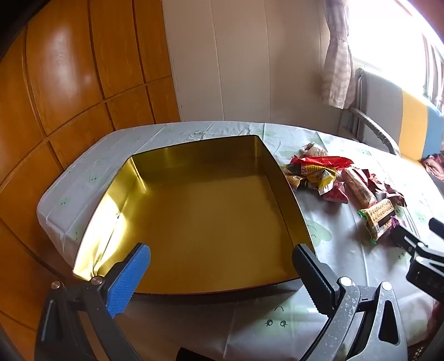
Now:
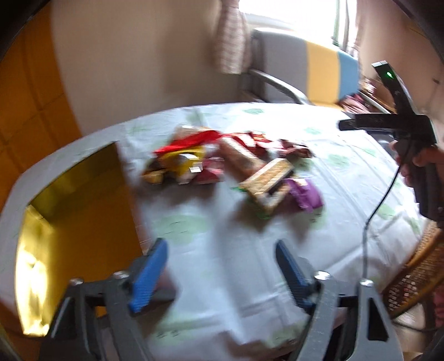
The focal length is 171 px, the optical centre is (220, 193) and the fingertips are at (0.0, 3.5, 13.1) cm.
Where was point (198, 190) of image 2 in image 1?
[324, 205]
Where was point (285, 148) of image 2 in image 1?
[388, 193]
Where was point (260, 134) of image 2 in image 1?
[372, 174]
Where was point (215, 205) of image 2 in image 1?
[337, 221]
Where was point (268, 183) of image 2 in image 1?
[380, 216]
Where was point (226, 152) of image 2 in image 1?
[349, 181]
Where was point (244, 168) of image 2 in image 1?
[363, 198]
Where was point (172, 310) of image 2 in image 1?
[290, 300]
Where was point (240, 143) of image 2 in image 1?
[359, 177]
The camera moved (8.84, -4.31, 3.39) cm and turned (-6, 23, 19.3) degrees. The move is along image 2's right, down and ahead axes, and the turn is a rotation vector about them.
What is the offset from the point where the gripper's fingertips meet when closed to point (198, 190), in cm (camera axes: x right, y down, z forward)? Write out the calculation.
Same point in image 1: (324, 205)
Lens distortion: too large to triangulate
Estimated depth ≈ 24.1 cm
Right of the camera = (x - centre x) × depth / focal length = (198 - 220) × 24.1 / 171 = -3.1 cm
Down from the camera = (y - centre y) × depth / focal length = (190 - 193) × 24.1 / 171 = -0.4 cm
Offset = (right, down, depth) - fingertips = (-3.1, -0.4, 24.1) - (0.0, 3.5, 13.1) = (-3.1, -3.9, 11.0) cm
Between the fingers? no
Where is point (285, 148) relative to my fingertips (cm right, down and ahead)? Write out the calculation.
Same point in image 1: (388, 193)
Lens distortion: too large to triangulate
Estimated depth ≈ 28.3 cm
Right of the camera ≈ 11.7 cm
Down from the camera ≈ -8.1 cm
Offset = (right, down, depth) - fingertips = (11.7, -8.1, 28.3) - (0.0, 3.5, 13.1) = (11.7, -11.6, 15.2) cm
Between the fingers? no
